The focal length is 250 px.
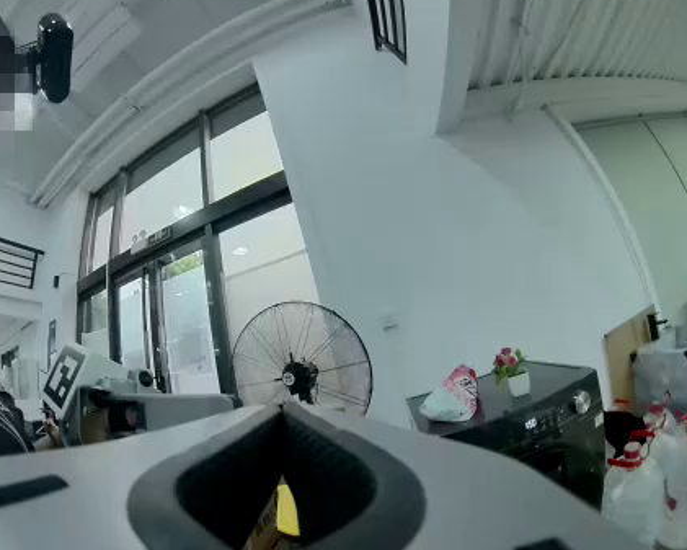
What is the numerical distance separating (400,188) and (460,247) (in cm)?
54.7

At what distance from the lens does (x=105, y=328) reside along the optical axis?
2078mm

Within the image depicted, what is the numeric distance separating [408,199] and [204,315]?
6.261ft

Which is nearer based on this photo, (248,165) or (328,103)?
(328,103)

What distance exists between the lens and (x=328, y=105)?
1.955m

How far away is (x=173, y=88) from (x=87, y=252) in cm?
279.6

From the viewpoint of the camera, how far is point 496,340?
53.86 inches

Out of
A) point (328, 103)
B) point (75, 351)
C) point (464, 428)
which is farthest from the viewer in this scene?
point (328, 103)

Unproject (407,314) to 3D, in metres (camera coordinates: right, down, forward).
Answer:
(0.378, 0.227, 1.471)

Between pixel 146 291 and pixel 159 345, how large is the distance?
64.7 centimetres

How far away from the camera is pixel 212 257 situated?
2.054 m

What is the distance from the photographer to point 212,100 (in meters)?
2.648

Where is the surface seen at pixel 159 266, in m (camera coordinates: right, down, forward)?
(-1.958, -0.104, 2.170)

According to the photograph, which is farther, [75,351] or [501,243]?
[501,243]

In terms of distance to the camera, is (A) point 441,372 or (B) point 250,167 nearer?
(A) point 441,372

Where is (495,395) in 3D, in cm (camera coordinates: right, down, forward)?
(54.0, 40.1, 77.4)

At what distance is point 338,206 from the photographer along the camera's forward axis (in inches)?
66.80

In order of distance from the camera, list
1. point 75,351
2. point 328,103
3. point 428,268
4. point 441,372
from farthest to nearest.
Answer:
point 328,103 → point 428,268 → point 441,372 → point 75,351

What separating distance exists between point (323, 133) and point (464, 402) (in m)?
2.005

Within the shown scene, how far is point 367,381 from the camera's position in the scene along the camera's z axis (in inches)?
42.78

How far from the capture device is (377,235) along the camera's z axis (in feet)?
5.282

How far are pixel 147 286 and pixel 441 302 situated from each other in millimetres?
2745

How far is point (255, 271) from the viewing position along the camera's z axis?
201.2 centimetres
